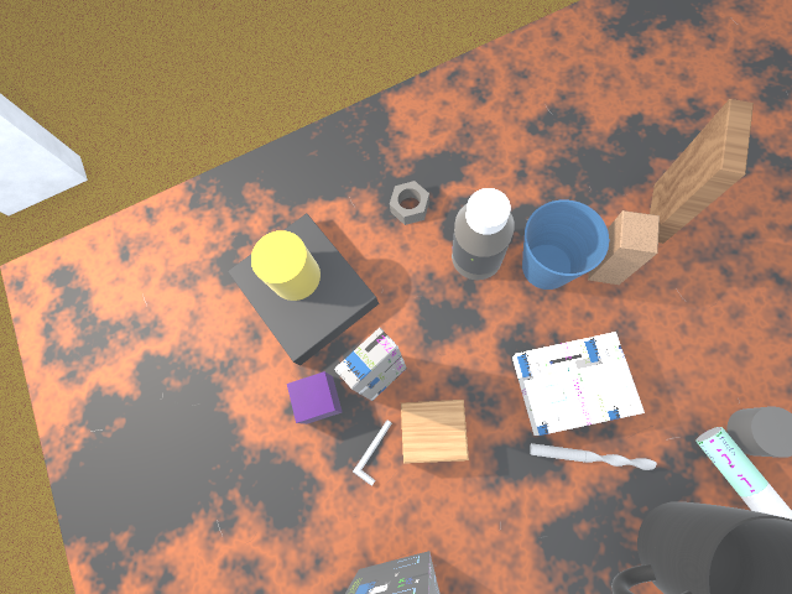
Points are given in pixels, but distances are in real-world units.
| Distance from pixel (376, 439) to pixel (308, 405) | 6 cm |
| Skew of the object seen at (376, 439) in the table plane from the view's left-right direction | 56 degrees |
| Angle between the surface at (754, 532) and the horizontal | 86 degrees |
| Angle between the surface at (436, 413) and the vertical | 90 degrees |
